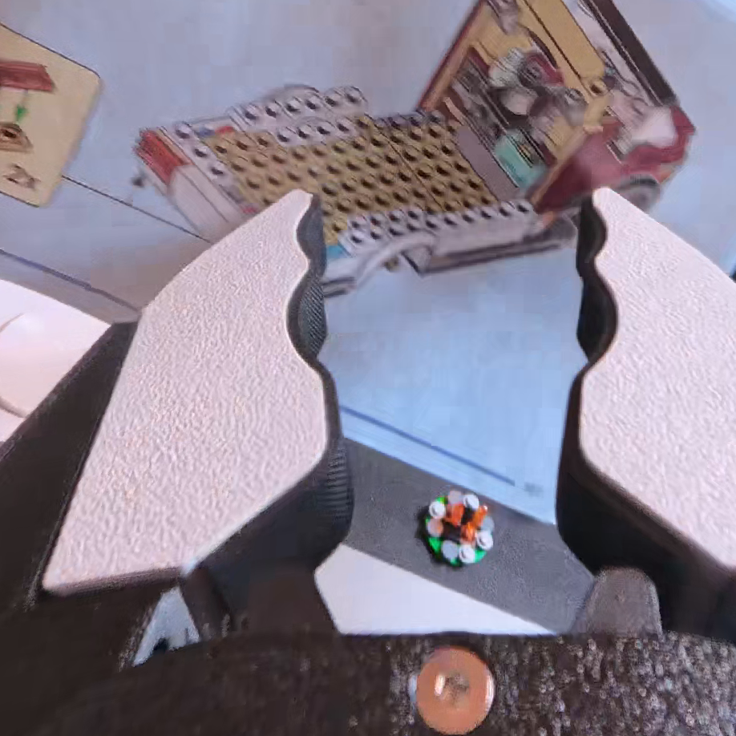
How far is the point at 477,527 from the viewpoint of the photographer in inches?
12.29

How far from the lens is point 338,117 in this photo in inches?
5.00

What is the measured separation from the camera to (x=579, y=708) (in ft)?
0.17

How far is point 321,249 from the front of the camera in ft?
0.40

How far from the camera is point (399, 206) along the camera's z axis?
13.6 centimetres

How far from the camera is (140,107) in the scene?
132mm

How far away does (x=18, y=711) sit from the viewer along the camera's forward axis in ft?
0.21

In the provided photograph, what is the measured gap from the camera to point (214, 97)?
5.05 inches

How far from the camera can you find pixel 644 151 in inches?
4.76
